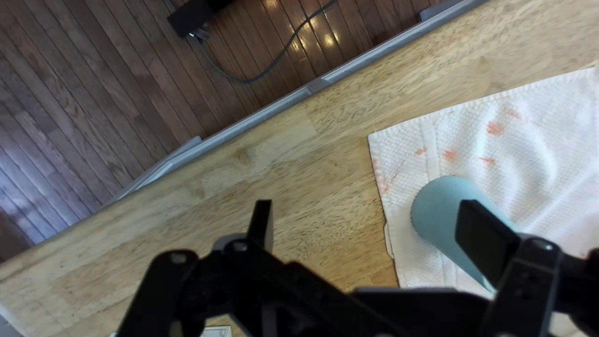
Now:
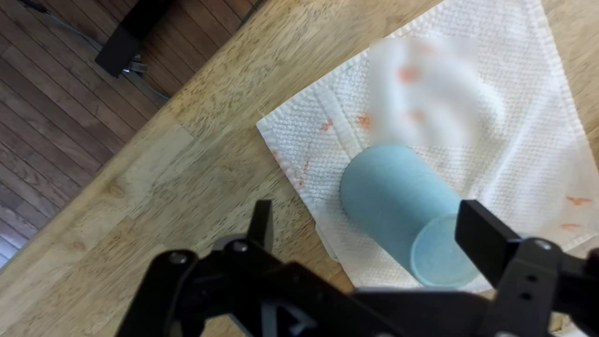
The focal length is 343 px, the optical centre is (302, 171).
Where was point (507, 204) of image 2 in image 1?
hidden
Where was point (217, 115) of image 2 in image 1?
[341, 121]
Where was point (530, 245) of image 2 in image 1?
on the gripper
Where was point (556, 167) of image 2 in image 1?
[579, 227]
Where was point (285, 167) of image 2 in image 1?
[378, 174]
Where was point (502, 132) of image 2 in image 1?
[549, 191]
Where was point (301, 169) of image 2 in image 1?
[389, 179]
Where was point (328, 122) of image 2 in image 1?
[423, 149]
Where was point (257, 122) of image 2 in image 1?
[369, 135]
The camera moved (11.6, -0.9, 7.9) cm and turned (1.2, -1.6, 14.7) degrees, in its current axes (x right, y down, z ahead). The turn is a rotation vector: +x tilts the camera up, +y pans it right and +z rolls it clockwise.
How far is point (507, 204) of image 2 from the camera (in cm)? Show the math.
In image 1: hidden, so can't triangulate
Depth by eye ≈ 35.2 cm
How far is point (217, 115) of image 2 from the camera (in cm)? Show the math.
In image 1: (341, 121)
Lens distortion: small
Corrected for the turn = (341, 121) rotated by (-1.2, 1.6, -14.7) degrees = (337, 119)
Disparity in x = 337 − 217 = 120 px
Pixels from centre = 337 − 302 = 35 px
Depth = (focal length × move right − pixels from centre × move ahead) ÷ disparity = (343 × 11.6 − 35 × 7.9) ÷ 120 = (3978.8 − 276.5) ÷ 120 = 3702.3 ÷ 120 = 30.9 cm
